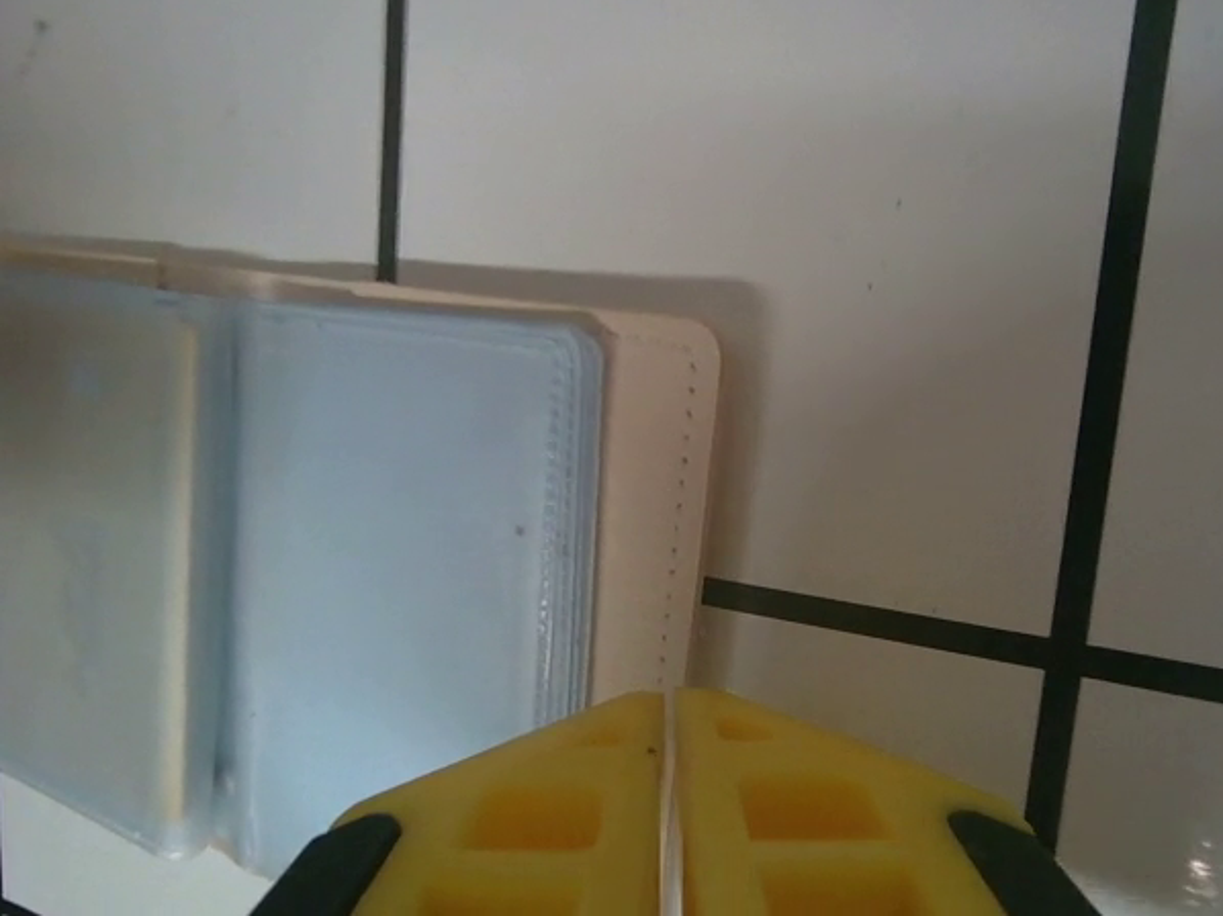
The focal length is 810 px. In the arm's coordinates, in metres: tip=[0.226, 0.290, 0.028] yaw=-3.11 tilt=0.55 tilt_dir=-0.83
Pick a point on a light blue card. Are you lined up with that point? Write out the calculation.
Light blue card: pixel (412, 551)
Going straight down, the gripper lands at: (720, 679)
Gap right in the image ≈ -0.045 m
Gap up in the image ≈ 0.016 m
Image right, in the arm's axes = (cos(yaw), sin(yaw)) = (cos(-3.11), sin(-3.11)) = (-1.000, -0.032)
Image up, in the arm's axes = (-sin(yaw), cos(yaw)) = (0.032, -1.000)
Move = gap right × image right + gap up × image up = -0.045 × (-1.000, -0.032) + 0.016 × (0.032, -1.000) = (0.046, -0.015) m
Target = tip + move = (0.226, 0.290) + (0.046, -0.015) = (0.272, 0.275) m
Length of the move = √(0.046² + (-0.015)²) = 0.048 m
Lined up (within 0.02 m)? 0.048 ≥ 0.02, so no
